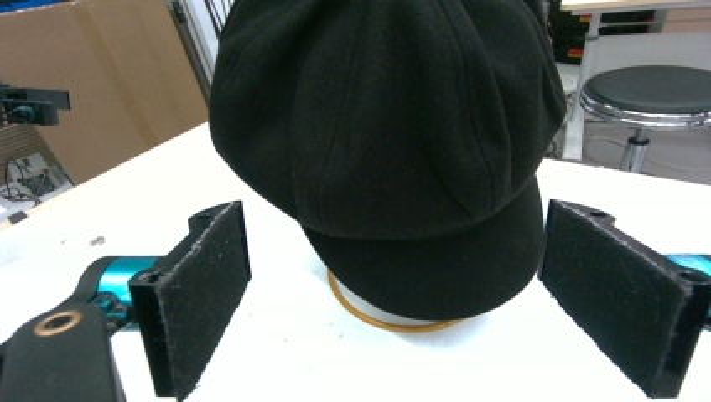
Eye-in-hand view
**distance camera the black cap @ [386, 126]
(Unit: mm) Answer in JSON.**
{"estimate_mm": 138}

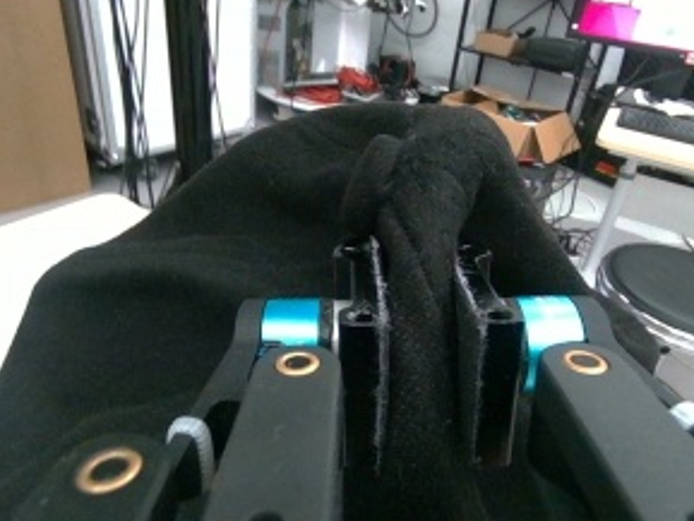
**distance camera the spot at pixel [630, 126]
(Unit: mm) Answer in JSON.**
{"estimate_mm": 1264}

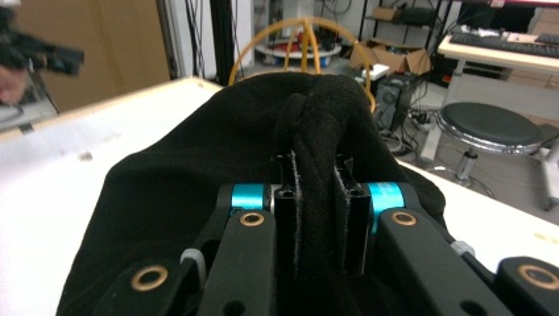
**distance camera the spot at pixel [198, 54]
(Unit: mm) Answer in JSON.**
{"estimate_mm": 1397}

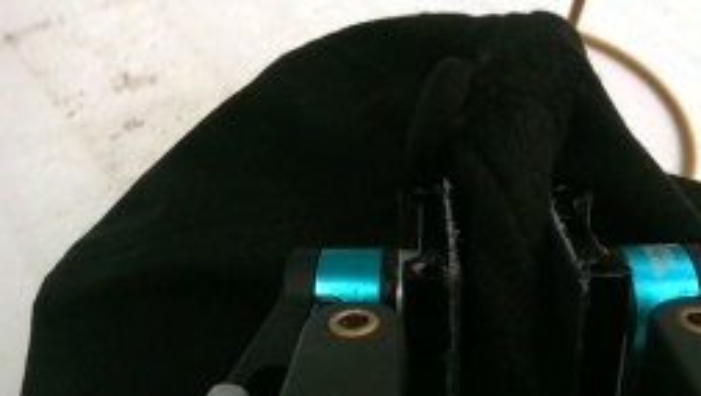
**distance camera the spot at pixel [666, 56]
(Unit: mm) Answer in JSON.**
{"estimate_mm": 333}

